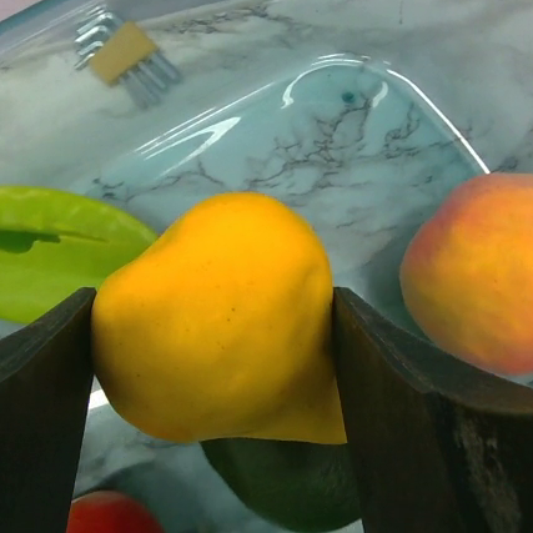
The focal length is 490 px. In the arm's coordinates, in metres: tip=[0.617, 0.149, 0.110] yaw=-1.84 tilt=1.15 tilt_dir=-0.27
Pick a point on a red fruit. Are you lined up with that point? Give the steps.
Red fruit: at (100, 511)
Spot straight below the gripper: (218, 300)
Error right in the picture ≈ -0.042 m
Error up in the picture ≈ -0.067 m
Picture right, in the arm's axes = (cos(yaw), sin(yaw)) = (cos(-1.84), sin(-1.84)) = (-0.266, -0.964)
Picture up, in the arm's axes = (-sin(yaw), cos(yaw)) = (0.964, -0.266)
Move = error right × picture right + error up × picture up = -0.042 × (-0.266, -0.964) + (-0.067) × (0.964, -0.266) = (-0.053, 0.058) m
Target = tip + move = (0.617, 0.149) + (-0.053, 0.058) = (0.564, 0.207) m
Distance to move = √((-0.053)² + 0.058²) = 0.079 m
Lined up (within 0.02 m)? 0.079 ≥ 0.02, so no
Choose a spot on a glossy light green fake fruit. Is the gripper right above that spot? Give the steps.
Glossy light green fake fruit: at (19, 246)
Spot straight below the gripper: (218, 300)
Error right in the picture ≈ -0.079 m
Error up in the picture ≈ 0.028 m
Picture right, in the arm's axes = (cos(yaw), sin(yaw)) = (cos(-1.84), sin(-1.84)) = (-0.266, -0.964)
Picture up, in the arm's axes = (-sin(yaw), cos(yaw)) = (0.964, -0.266)
Move = error right × picture right + error up × picture up = -0.079 × (-0.266, -0.964) + 0.028 × (0.964, -0.266) = (0.048, 0.069) m
Target = tip + move = (0.617, 0.149) + (0.048, 0.069) = (0.665, 0.218) m
Distance to move = √(0.048² + 0.069²) = 0.084 m
Lined up (within 0.02 m)? 0.084 ≥ 0.02, so no
